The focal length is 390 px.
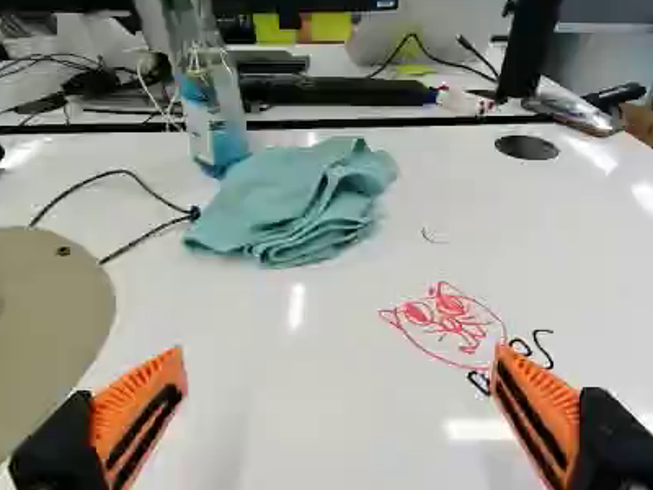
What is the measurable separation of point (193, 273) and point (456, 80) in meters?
0.751

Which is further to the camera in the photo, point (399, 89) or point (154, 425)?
point (399, 89)

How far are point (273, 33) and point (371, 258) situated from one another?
56.8 cm

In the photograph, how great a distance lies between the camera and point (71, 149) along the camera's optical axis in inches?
23.74

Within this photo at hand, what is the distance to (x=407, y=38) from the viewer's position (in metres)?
0.916

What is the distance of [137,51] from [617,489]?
0.907 meters

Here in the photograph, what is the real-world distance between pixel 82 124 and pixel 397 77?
0.630m

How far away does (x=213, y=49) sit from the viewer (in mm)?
453

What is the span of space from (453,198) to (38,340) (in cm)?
43.4

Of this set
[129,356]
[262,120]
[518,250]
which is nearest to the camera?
[129,356]

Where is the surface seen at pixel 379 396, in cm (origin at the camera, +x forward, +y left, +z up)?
(26.0, -3.6, -10.4)

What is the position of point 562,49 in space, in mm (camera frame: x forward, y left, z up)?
(2110, -1259, 1039)

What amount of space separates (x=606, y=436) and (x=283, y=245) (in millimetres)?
303

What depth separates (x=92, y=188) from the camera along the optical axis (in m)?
0.506

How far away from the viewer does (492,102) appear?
2.324 feet

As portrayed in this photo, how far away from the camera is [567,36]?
2063mm

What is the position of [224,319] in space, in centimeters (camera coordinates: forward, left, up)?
(32.1, 8.5, -6.2)

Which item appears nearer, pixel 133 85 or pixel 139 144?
pixel 139 144

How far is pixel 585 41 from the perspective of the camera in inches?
80.98

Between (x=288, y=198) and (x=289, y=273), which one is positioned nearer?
(x=289, y=273)

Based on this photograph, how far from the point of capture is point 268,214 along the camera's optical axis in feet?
1.318

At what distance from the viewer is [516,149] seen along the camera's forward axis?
588 millimetres

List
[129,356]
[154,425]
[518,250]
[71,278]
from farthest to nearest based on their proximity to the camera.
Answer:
1. [518,250]
2. [71,278]
3. [129,356]
4. [154,425]
